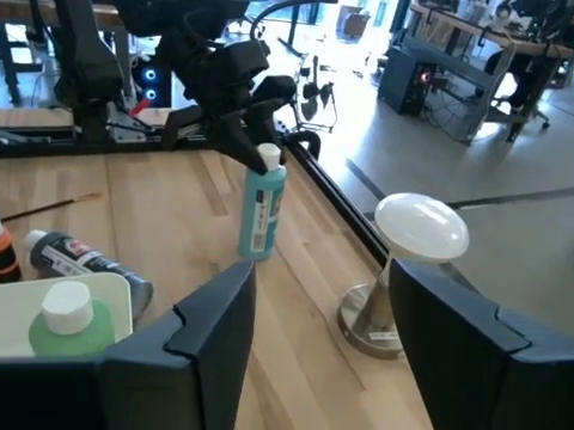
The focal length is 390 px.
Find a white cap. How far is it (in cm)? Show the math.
Position in the image: (66, 305)
Opposite edges: (63, 281), (71, 334)
Span in the image = √((71 − 63)² + (334 − 281)²) = 54 px
Physical span ≈ 3.4 cm
Depth = focal length × physical span ÷ span in the image = 390 × 3.4 ÷ 54 = 24.6 cm
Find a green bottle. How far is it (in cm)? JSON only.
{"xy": [72, 330], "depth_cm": 24.2}
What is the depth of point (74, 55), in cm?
55.9
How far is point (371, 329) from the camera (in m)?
0.453
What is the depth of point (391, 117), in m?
3.479
